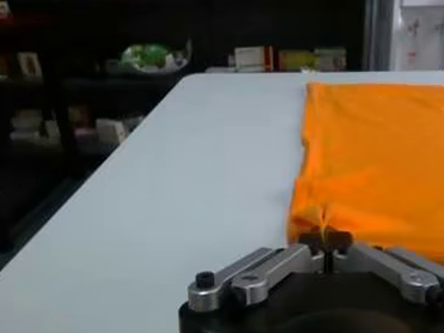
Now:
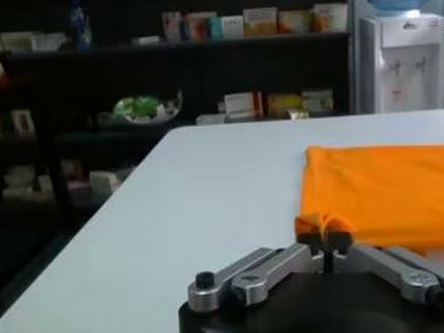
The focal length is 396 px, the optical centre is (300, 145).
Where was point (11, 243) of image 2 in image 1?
[19, 185]
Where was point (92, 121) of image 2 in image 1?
[100, 68]
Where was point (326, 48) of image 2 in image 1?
[342, 4]
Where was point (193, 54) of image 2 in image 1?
[204, 3]
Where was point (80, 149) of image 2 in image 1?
[87, 95]
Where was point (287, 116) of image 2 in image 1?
[298, 71]
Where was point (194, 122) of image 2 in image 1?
[204, 72]
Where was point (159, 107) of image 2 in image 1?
[168, 56]
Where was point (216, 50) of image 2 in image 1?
[228, 1]
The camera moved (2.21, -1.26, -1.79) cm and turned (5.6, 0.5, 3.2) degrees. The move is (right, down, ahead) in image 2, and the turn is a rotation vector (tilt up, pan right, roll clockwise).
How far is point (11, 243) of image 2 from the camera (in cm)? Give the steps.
Match in image 1: (19, 185)
Lens distortion: small
Without the rotation = (19, 185) rotated by (-5.6, -0.5, -3.2) degrees = (13, 241)
Disparity in x = 13 - 11 = 2 px, too small to triangulate
Depth by eye ≈ 177.0 cm
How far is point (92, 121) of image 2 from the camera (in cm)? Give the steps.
Match in image 1: (100, 68)
Lens distortion: small
Without the rotation = (100, 68) rotated by (-5.6, -0.5, -3.2) degrees = (95, 118)
Disparity in x = 95 - 92 = 3 px, too small to triangulate
Depth by eye ≈ 186.5 cm
